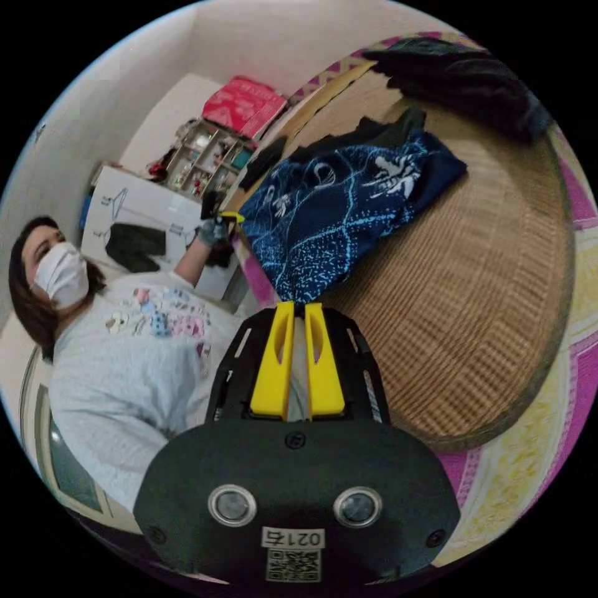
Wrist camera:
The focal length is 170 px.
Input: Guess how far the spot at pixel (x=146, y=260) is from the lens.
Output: I'd say 2.001 m.
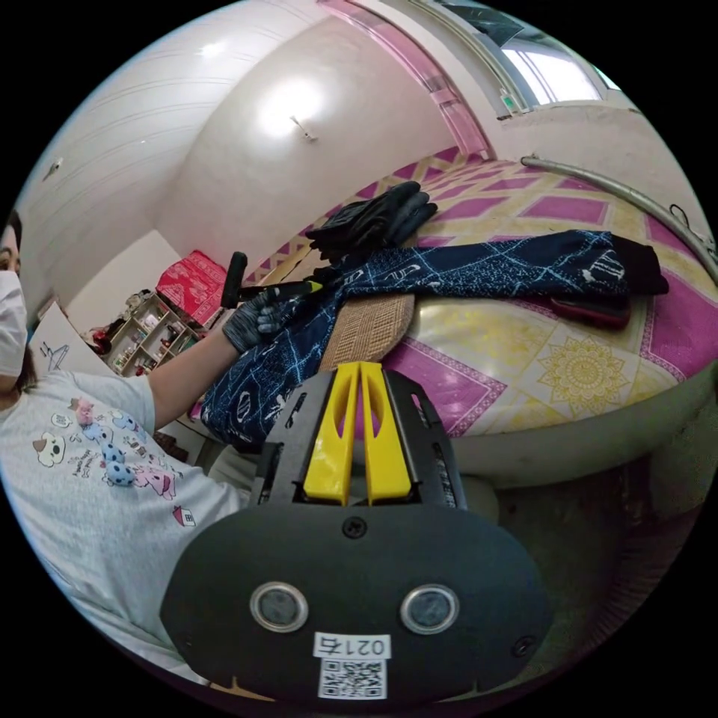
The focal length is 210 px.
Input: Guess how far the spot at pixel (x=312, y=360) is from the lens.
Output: I'd say 0.386 m.
